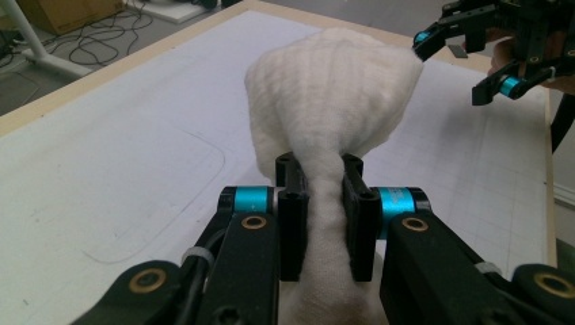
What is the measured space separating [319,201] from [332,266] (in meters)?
0.020

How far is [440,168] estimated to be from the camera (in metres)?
0.294

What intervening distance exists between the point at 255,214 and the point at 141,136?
28.8 cm

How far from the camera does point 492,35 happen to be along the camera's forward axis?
1.007ft

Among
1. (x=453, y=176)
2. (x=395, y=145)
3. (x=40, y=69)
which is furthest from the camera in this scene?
(x=40, y=69)

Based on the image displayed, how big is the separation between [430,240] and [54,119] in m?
0.404

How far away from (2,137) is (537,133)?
1.940 ft

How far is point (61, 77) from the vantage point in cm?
151.5

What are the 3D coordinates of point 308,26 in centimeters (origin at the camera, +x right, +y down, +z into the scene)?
(3.7, -24.3, 52.4)

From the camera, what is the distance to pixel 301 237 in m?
0.081

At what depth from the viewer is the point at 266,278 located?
0.173ft

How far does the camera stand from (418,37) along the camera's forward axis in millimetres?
314

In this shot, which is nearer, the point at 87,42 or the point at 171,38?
the point at 171,38

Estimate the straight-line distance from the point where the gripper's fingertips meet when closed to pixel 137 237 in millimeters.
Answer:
185

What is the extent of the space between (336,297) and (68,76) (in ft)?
6.112

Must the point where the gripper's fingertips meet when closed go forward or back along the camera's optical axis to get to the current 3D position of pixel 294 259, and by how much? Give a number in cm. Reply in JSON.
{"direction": "back", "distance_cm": 3.1}

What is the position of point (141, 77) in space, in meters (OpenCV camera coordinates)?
(-0.196, -0.114, 0.394)

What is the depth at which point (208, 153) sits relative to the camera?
300 mm

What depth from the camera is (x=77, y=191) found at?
10.39 inches

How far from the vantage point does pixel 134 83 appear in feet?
1.264

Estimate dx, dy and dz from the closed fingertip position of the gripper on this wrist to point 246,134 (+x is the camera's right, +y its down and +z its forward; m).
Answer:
(-0.055, -0.038, 0.207)

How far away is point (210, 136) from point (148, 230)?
0.393 ft

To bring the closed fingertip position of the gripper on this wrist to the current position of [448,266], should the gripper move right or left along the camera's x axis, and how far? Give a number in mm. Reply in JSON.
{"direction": "right", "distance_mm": 20}

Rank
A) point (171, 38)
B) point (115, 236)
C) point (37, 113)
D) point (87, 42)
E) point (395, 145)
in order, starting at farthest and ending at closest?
point (87, 42)
point (171, 38)
point (37, 113)
point (395, 145)
point (115, 236)

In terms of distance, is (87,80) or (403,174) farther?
(87,80)

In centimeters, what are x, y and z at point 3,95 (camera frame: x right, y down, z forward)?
(-135.9, -32.0, 139.9)
